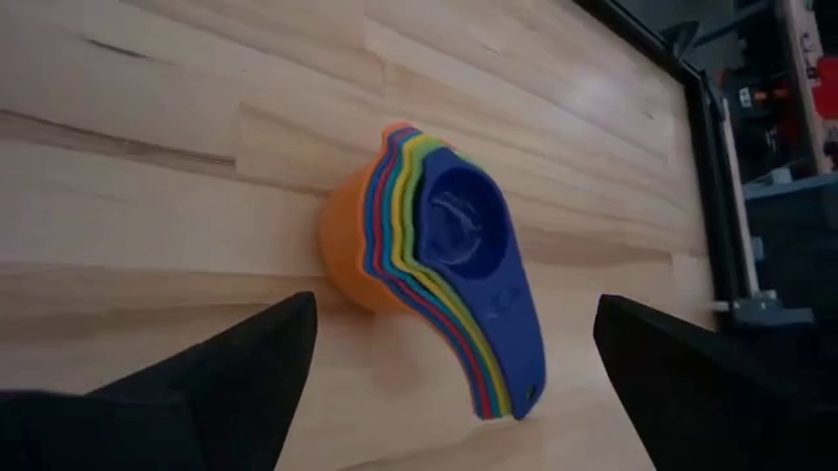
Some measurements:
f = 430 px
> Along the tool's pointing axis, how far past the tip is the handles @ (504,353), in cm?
6.5
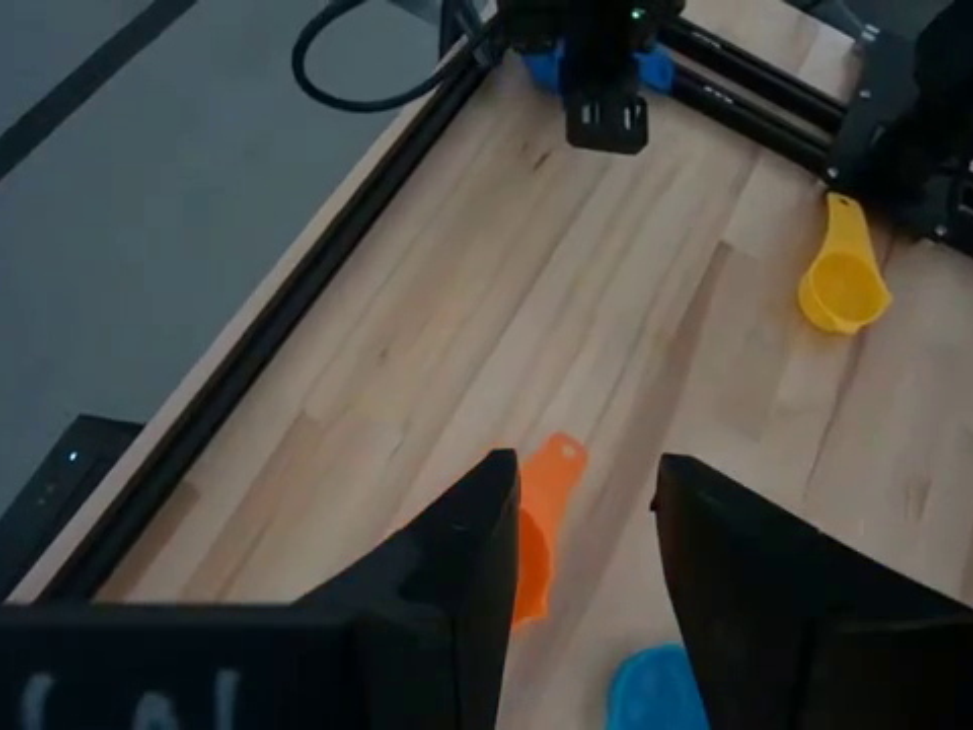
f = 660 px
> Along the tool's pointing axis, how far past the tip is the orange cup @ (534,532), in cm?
23.9
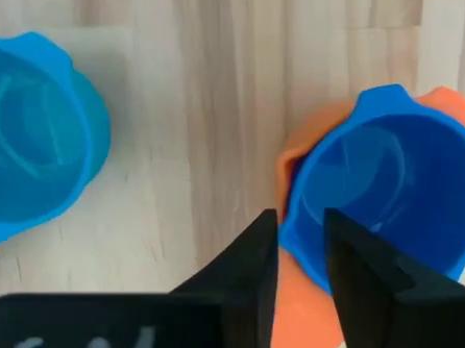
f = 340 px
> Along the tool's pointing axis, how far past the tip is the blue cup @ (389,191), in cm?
3.6
